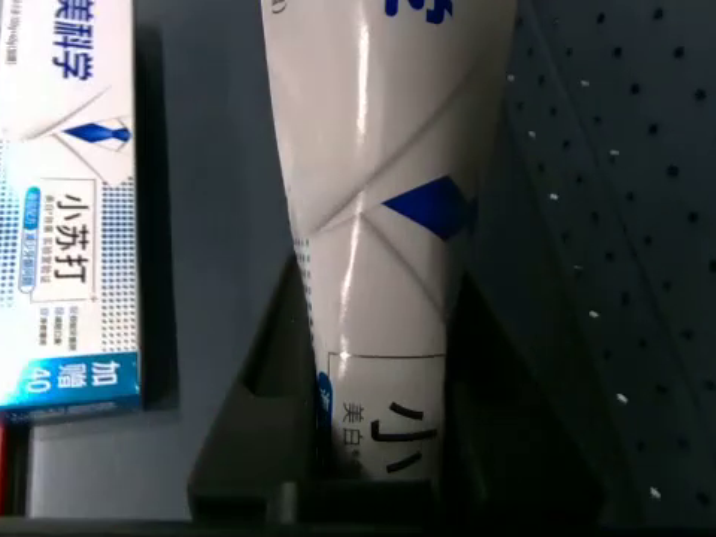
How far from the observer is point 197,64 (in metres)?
0.289

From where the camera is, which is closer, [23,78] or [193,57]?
[23,78]

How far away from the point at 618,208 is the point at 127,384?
0.263 metres

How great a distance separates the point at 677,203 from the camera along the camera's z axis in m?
0.253

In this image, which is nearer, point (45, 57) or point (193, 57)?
point (45, 57)

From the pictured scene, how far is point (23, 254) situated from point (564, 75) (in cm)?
31.2

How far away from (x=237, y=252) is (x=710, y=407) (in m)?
0.236

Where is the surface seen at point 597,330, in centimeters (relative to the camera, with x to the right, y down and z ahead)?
(13.7, 3.6, 29.3)

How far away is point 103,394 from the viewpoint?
0.176 m

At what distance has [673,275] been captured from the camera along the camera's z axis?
0.835 feet

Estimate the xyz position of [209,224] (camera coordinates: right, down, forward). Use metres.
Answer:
(-0.077, -0.023, 0.248)

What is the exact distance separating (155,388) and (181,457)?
0.032 m

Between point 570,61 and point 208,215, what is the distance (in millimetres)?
238

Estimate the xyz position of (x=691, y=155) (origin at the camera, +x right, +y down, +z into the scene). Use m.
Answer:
(0.161, -0.055, 0.248)

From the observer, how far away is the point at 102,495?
189mm

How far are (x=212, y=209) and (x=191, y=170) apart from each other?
26 millimetres

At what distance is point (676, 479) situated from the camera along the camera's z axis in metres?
0.253

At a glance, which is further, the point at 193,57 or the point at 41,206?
the point at 193,57

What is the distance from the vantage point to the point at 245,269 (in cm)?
24.4

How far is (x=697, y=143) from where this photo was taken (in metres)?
0.246

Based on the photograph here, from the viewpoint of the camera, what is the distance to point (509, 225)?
322 millimetres
